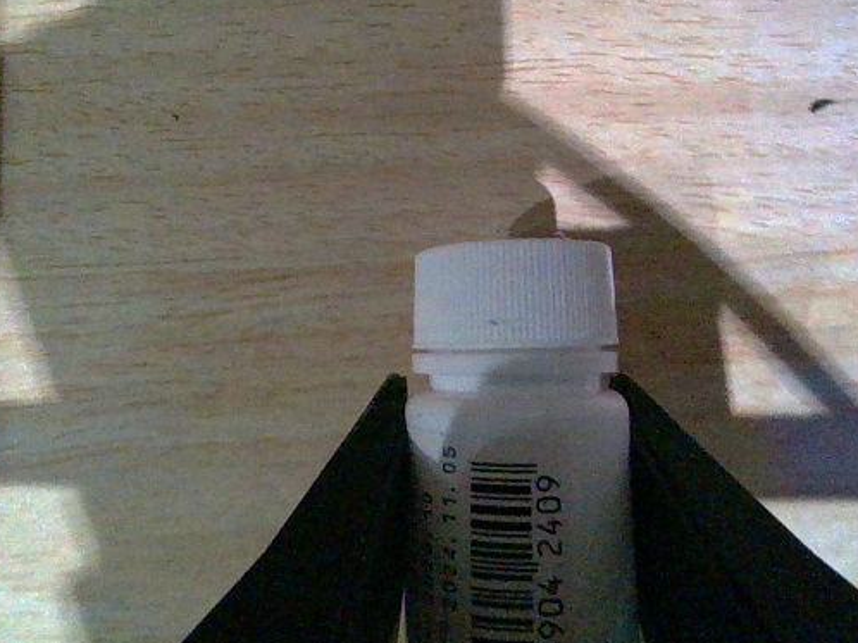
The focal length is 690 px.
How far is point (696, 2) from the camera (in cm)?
11.6
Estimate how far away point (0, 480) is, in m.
0.12
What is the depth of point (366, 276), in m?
0.12
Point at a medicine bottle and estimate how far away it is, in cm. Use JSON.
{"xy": [517, 493], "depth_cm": 7.8}
